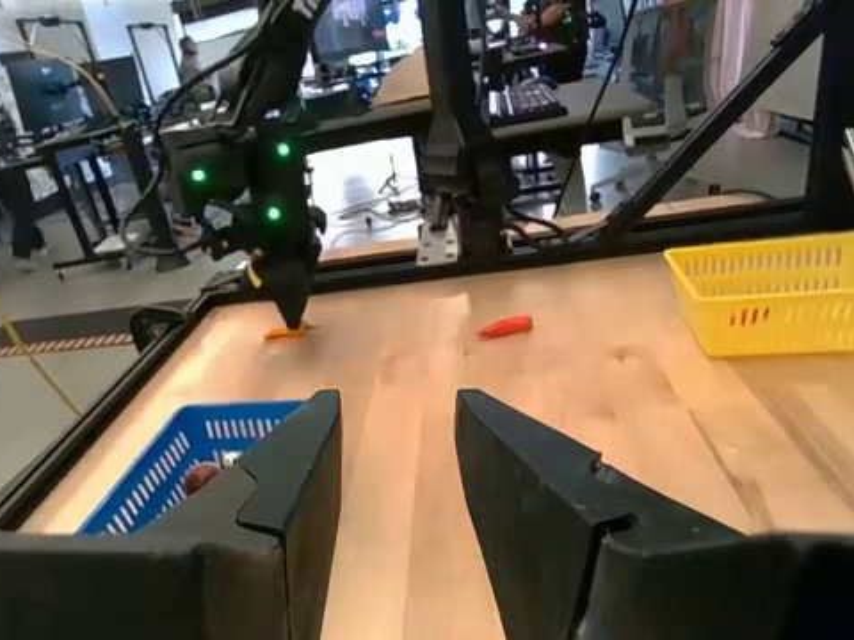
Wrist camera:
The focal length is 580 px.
The scene depth at the yellow basket at (x=808, y=294) is 15.8 inches.
The scene depth at the blue basket at (x=210, y=429) is 17.0 inches.
The left/right gap between the gripper fingers and the yellow basket at (x=808, y=294) measures 12.3 inches to the right.
In the wrist view, the vertical jog that puts the tool tip in line with the blue basket at (x=210, y=429) is 6.5 inches down.
The blue basket at (x=210, y=429) lies to the gripper's left.
